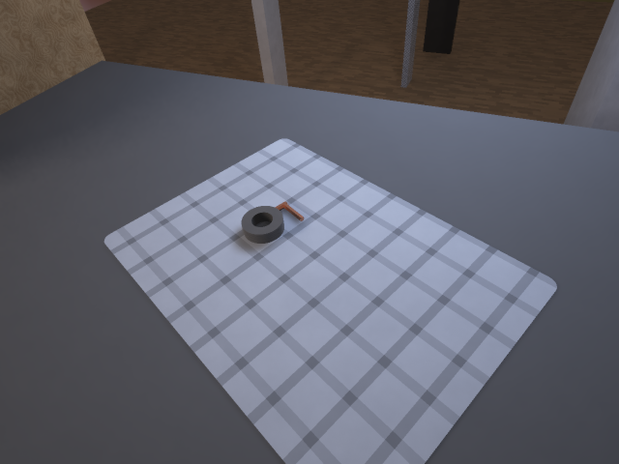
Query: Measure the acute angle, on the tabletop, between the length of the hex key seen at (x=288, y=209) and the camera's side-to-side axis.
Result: 50°
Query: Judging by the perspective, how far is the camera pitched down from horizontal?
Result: 45°
